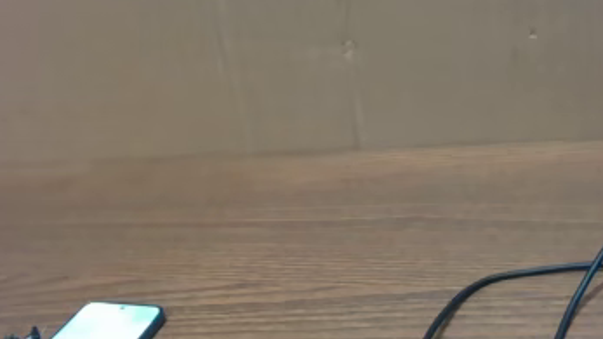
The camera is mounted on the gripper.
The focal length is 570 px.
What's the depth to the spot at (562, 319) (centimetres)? 34.7 centimetres from the camera.
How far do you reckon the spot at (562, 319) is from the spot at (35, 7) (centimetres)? Best guess: 68.4 centimetres.
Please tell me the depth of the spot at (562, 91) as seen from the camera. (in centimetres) It's about 55.0 centimetres away.
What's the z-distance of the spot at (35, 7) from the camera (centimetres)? 71.7 centimetres or so.
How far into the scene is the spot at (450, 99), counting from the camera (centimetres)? I'd estimate 59.2 centimetres.
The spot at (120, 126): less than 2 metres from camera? Yep.
